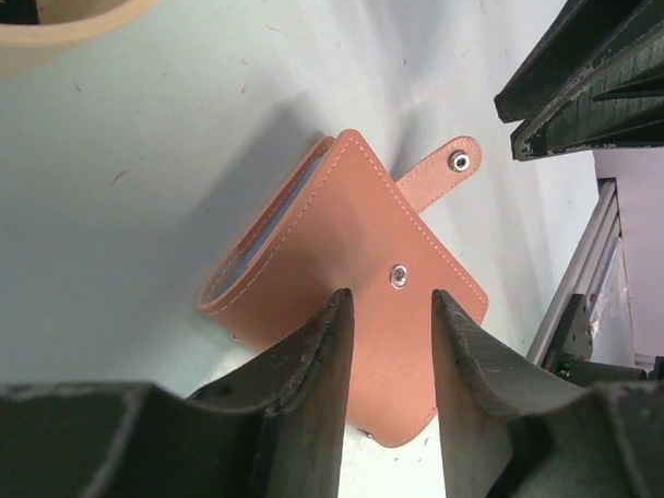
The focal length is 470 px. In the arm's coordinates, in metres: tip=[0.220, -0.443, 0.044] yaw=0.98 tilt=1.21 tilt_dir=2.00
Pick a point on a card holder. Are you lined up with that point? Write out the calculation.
Card holder: at (340, 235)
Where the gripper would land if lowered straight down: (310, 294)
Offset right in the picture ≈ -0.010 m, ignoring height (the point only appears right of the landing spot because of the viewpoint)
Offset up in the picture ≈ 0.020 m
Picture right, in the arm's axes = (cos(yaw), sin(yaw)) = (cos(0.98), sin(0.98)) = (0.557, 0.830)
Picture up, in the arm's axes = (-sin(yaw), cos(yaw)) = (-0.830, 0.557)
Move = offset right × picture right + offset up × picture up = -0.010 × (0.557, 0.830) + 0.020 × (-0.830, 0.557) = (-0.022, 0.003) m
Target = tip + move = (0.220, -0.443) + (-0.022, 0.003) = (0.198, -0.440) m
Distance to move = √((-0.022)² + 0.003²) = 0.022 m
Lined up (within 0.02 m)? 0.022 ≥ 0.02, so no
